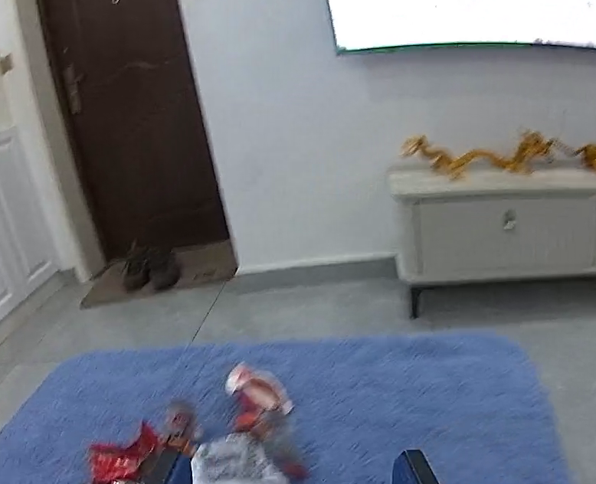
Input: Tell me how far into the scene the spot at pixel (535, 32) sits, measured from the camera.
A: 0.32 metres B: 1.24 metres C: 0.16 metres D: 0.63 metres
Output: B: 1.24 metres
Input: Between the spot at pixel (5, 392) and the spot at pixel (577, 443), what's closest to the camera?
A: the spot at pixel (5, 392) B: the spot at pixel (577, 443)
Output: B: the spot at pixel (577, 443)
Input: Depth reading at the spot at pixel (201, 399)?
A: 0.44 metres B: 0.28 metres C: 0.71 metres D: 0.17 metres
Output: A: 0.44 metres
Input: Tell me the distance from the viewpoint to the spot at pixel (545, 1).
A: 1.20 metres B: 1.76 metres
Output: A: 1.20 metres
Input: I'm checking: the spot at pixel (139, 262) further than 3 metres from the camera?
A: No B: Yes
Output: A: No
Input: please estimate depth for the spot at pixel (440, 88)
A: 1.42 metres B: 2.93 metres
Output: A: 1.42 metres
